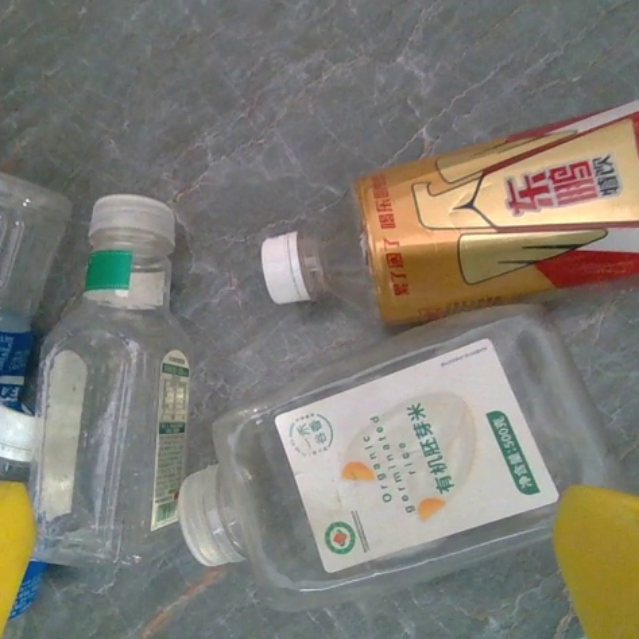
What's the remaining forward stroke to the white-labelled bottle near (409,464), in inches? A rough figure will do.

Approx. 3 in.

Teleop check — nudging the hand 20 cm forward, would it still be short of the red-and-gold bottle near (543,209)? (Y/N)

N

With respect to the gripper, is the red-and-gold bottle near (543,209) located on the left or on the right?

Right, judging by the image.

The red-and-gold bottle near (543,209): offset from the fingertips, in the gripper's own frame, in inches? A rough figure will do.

Move the gripper 3 in to the right, 1 in up and 4 in forward.

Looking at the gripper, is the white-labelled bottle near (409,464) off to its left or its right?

Should be right.

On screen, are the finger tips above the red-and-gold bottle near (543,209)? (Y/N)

N.

